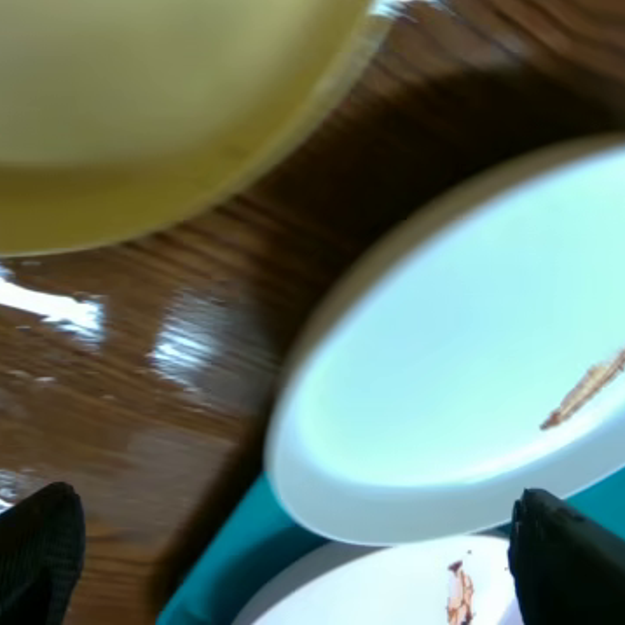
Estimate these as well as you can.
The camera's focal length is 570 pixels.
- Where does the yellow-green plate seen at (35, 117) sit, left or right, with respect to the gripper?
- Hmm, left.
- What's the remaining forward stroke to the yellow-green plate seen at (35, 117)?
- Estimated 8.3 centimetres.
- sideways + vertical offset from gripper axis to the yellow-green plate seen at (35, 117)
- Move the gripper 6.7 centimetres left and 5.3 centimetres up.
